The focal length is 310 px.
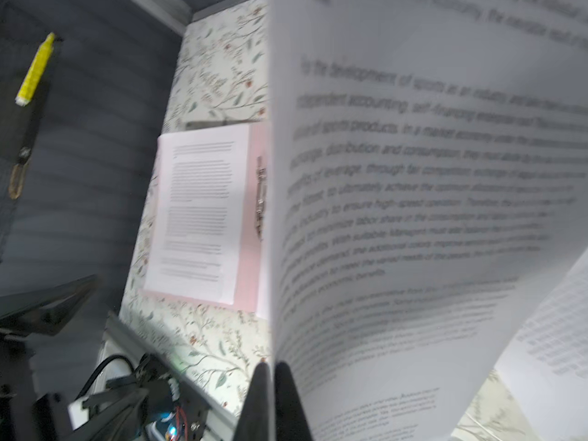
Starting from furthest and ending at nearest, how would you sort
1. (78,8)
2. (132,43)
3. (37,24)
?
(132,43), (78,8), (37,24)

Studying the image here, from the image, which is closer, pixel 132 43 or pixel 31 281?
pixel 31 281

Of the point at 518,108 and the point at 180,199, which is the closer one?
the point at 518,108

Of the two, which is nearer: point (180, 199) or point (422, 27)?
point (422, 27)

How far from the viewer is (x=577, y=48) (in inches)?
3.59

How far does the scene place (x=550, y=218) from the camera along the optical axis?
13.2cm

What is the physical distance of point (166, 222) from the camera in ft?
1.97

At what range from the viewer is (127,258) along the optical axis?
0.78 m

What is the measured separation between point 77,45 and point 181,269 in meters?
0.50

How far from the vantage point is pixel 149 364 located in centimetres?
61.7

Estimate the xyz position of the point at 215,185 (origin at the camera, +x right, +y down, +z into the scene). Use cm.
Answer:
(-14.7, -6.1, 56.4)

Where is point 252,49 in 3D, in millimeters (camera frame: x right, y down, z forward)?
(-84, -315, 590)

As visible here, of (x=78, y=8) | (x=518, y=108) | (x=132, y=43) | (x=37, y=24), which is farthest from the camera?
(x=132, y=43)

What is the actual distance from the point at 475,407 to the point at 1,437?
39.7 centimetres

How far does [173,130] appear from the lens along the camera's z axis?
71.4 cm

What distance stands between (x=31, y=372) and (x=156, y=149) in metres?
0.64

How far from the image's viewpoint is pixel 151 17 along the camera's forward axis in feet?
2.38

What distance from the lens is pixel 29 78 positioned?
45.2 cm

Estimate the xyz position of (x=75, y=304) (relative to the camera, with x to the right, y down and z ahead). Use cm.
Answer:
(-19.3, 6.9, 26.4)

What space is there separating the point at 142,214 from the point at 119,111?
0.807 feet

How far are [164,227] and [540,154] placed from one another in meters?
0.60

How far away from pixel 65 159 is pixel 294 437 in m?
0.77

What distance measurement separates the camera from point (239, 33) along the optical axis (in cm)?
62.2
